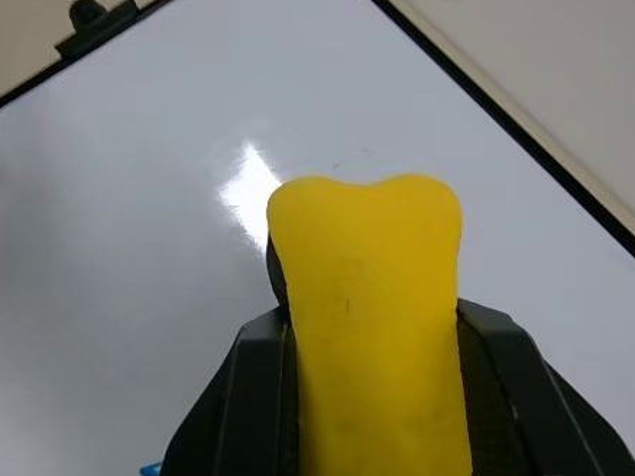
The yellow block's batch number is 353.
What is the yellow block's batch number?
The yellow block's batch number is 353.

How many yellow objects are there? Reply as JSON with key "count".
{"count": 1}

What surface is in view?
A glossy whiteboard with black edging

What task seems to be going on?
The gripper seems to be wiping the board with the yellow block it holds.

How much is the distance from the spot at pixel <204, 433> to the eraser seen at <372, 376>, in cm?
Approximately 2.8 centimeters.

